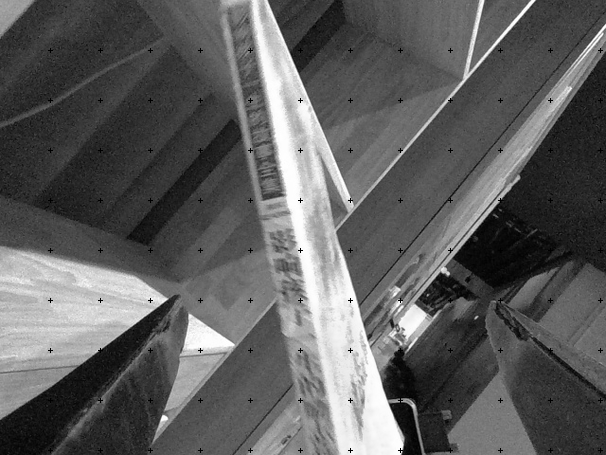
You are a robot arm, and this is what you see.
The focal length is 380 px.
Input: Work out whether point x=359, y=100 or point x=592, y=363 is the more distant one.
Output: Point x=359, y=100
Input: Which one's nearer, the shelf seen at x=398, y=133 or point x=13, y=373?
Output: Point x=13, y=373
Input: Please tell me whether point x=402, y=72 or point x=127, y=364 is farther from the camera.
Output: Point x=402, y=72
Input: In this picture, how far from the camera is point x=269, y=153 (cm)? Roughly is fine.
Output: ~9 centimetres
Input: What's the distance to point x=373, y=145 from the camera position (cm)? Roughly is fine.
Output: ~71 centimetres
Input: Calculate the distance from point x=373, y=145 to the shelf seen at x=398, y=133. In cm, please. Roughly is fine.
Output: ~5 centimetres
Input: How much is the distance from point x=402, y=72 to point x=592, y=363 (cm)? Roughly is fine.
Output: ~76 centimetres
